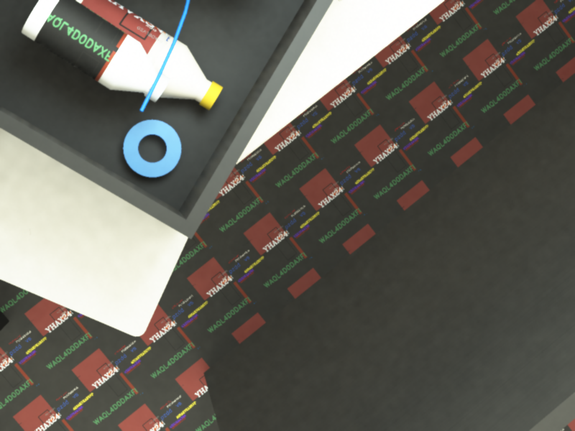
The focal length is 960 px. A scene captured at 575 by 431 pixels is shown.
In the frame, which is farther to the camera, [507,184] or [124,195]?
[507,184]

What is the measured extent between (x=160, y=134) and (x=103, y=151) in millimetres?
70

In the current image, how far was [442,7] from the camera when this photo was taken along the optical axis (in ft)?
6.846

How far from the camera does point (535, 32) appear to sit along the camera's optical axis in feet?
6.953

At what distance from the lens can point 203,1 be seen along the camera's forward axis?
3.603ft

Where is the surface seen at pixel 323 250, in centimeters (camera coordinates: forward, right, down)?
(207.3, 7.8, 7.5)

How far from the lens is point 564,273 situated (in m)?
1.171

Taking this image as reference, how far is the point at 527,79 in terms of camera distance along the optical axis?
212.2 centimetres

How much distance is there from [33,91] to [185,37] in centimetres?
18.1

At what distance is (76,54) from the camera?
3.177 feet

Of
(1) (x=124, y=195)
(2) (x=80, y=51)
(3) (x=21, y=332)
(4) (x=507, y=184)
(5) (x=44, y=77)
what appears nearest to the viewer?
(1) (x=124, y=195)

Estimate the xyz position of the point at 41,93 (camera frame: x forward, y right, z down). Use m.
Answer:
(1.077, -0.275, -0.136)

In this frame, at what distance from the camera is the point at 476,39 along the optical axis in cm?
210.1

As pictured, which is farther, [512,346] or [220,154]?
[512,346]

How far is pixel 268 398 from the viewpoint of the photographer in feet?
5.118

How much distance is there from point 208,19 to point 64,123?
20.2cm

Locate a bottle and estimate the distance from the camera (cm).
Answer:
(93, 46), 96.5 cm

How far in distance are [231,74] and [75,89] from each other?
0.177 meters
